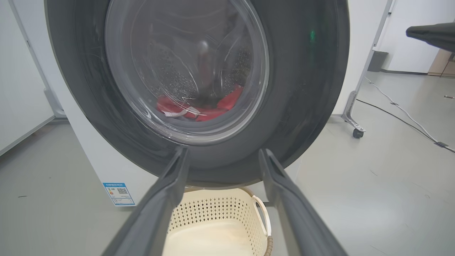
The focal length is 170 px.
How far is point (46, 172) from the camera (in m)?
0.567
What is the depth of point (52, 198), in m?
0.497
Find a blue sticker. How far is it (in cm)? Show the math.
Location: (119, 193)
Edge pixels: (111, 198), (127, 189)
Size in the image = √((127 − 111)² + (198 − 189)²) = 18 px
True size ≈ 5.6 cm
Distance from the camera = focal length × true size ÷ size in the image = 170 × 5.6 ÷ 18 = 52.9 cm
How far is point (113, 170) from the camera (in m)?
0.485
